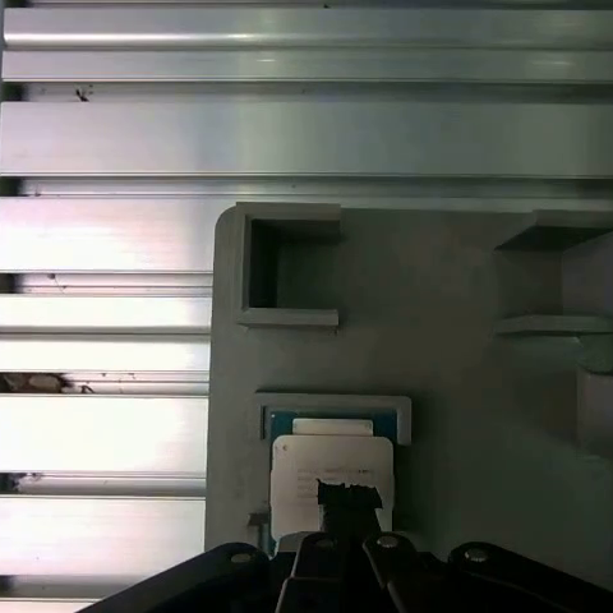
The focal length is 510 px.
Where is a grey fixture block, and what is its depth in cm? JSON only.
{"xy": [566, 262], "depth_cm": 19.0}
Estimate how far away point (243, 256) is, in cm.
15.7
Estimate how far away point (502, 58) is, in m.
0.21
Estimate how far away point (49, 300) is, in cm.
20.2
